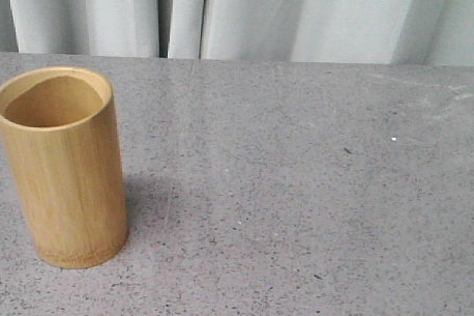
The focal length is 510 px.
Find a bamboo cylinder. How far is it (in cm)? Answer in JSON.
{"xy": [54, 112], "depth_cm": 37.5}
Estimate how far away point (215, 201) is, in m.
0.448
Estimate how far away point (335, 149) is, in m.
0.501
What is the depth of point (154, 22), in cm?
63.6
